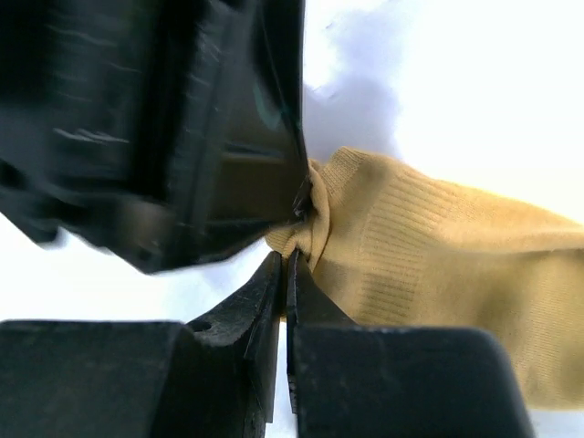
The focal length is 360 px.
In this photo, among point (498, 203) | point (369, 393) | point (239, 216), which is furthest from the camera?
point (498, 203)

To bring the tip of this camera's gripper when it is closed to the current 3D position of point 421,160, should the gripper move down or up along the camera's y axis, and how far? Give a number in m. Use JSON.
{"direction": "up", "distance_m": 0.041}

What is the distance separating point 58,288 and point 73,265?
1.6cm

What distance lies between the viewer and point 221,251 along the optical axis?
0.09 metres

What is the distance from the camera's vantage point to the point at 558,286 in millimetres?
117

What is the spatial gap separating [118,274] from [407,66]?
169 millimetres

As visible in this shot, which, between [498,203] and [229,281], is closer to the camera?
[498,203]

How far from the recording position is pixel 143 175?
64 mm

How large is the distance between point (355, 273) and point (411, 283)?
2.1cm

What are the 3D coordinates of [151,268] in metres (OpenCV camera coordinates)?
(-0.028, 0.010, 0.068)

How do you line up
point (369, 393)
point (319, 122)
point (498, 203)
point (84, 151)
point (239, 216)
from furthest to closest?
point (319, 122) → point (498, 203) → point (239, 216) → point (84, 151) → point (369, 393)

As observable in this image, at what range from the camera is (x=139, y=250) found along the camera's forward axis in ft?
0.21

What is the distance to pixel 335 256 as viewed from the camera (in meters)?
0.14

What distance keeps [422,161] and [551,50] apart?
0.06 meters

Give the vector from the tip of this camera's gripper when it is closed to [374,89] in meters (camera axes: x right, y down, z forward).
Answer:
(0.037, -0.072, 0.002)

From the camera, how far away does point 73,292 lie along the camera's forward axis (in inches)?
7.48

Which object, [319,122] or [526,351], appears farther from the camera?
[319,122]

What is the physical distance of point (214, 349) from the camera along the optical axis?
43mm

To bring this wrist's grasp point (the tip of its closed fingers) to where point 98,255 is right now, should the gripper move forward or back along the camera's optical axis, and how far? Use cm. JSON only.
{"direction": "forward", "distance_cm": 3.8}

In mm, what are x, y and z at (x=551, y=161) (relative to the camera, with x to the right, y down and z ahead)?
(93, -21, 130)

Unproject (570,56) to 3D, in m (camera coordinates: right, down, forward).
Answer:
(0.101, -0.060, 0.132)

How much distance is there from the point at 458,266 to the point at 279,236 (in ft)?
0.22

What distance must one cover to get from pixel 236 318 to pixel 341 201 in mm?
77

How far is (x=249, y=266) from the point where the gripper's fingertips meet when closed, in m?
0.02

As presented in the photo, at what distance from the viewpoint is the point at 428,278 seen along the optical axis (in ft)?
0.43

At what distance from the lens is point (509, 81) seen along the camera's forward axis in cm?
13.7

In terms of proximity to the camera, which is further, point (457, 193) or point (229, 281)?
point (229, 281)
